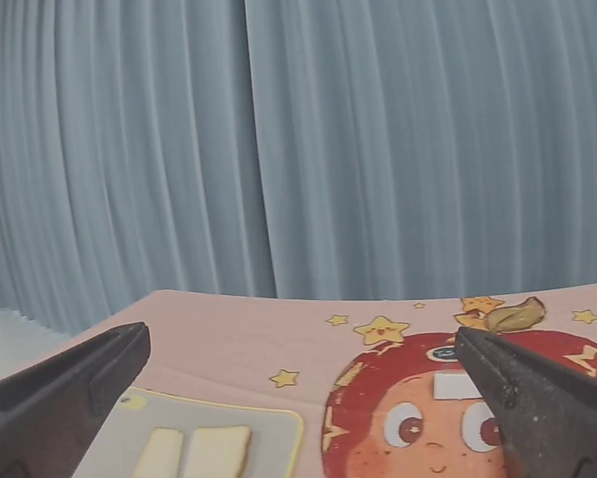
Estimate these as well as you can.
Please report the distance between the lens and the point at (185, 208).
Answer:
Depth: 125.9 cm.
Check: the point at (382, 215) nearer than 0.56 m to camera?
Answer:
no
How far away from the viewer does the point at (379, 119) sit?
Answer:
Somewhere near 88.6 cm.
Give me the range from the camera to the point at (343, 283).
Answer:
Somewhere near 109.2 cm.
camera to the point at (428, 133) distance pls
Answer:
It's about 85.6 cm away.
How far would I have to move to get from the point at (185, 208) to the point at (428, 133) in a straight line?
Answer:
Somewhere around 92.2 cm.
